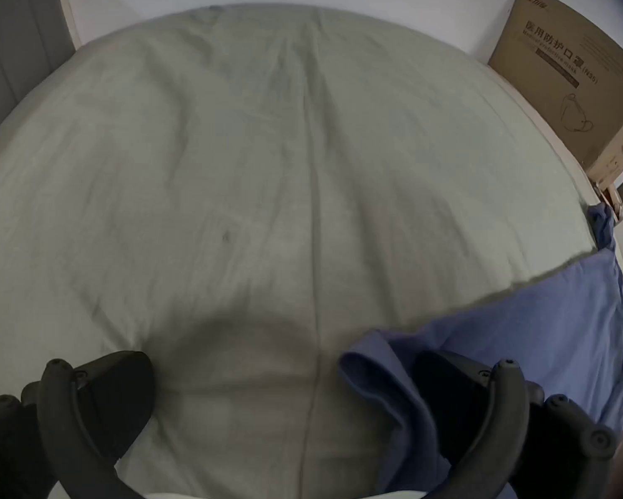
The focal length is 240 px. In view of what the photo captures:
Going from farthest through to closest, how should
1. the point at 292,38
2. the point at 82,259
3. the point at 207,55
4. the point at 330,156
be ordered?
the point at 292,38, the point at 207,55, the point at 330,156, the point at 82,259

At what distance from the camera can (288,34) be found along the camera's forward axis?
0.199 meters

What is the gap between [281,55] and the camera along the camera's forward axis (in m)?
0.162

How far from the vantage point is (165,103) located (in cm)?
11.4

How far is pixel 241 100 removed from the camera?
0.120 metres

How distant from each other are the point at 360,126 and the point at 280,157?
5.5 centimetres

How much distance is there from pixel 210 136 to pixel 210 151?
1.2 centimetres

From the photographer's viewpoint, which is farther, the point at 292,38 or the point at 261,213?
the point at 292,38

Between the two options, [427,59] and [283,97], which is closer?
[283,97]

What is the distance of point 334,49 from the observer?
7.37 inches

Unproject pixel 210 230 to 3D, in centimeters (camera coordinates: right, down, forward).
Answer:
(-3.8, -0.7, 8.4)

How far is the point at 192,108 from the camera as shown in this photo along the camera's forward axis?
11.3cm

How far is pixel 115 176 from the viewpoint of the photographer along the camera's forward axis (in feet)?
0.280

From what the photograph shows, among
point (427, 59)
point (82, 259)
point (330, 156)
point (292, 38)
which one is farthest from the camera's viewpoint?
point (427, 59)

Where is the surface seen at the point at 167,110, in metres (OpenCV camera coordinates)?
(-0.086, -0.087, 0.111)

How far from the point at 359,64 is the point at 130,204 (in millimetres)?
217

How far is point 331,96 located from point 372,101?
0.095 feet

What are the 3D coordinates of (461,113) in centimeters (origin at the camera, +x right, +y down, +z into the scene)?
(13.9, -12.0, 16.6)

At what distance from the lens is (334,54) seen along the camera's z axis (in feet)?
0.578

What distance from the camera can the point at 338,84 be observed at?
0.474 feet

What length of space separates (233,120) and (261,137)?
23 mm

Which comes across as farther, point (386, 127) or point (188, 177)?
point (386, 127)

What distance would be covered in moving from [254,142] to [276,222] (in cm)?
4.4
